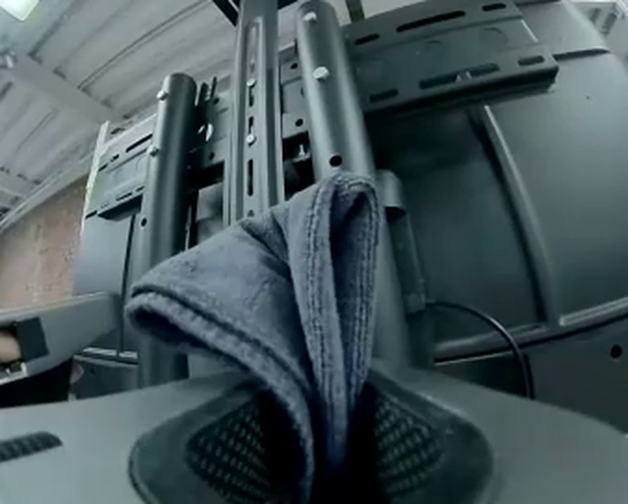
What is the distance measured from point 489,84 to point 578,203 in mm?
162

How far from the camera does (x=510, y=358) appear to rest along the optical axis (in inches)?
9.05

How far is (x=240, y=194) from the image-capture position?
0.291 metres

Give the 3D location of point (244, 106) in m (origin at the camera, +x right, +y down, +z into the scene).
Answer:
(-0.088, -0.179, 0.317)

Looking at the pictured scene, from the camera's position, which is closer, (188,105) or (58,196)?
(188,105)

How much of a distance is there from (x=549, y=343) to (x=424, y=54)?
314 mm

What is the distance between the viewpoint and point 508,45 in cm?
20.5

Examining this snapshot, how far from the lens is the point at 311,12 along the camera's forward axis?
24.4 centimetres

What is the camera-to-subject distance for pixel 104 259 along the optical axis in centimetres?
52.3

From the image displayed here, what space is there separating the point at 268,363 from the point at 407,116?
0.262 m

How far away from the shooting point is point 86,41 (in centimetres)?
130.6

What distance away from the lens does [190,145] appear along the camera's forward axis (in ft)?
1.083

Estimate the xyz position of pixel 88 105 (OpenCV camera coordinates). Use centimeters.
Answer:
(-191.8, -119.1, 180.5)

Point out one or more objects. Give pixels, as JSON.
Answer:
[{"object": "cloth", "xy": [283, 294]}]

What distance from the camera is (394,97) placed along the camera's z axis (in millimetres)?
242

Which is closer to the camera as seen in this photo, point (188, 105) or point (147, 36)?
point (188, 105)

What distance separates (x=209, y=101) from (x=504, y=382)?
48.9 cm

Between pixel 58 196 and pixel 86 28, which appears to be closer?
pixel 86 28
